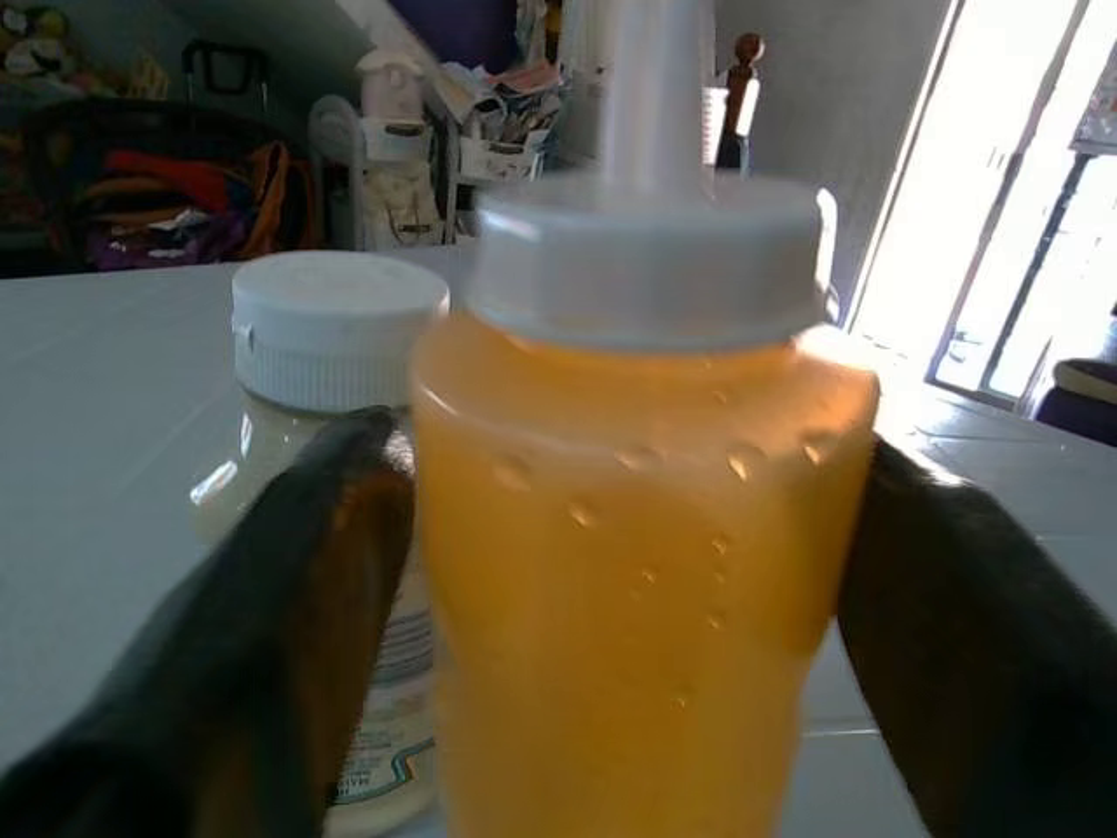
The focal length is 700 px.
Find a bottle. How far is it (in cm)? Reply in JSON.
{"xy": [646, 437], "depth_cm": 6.6}
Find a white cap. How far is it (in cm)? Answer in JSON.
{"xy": [327, 323], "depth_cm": 12.1}
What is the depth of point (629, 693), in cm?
7.7
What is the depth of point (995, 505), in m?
0.07
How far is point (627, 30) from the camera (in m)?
0.06
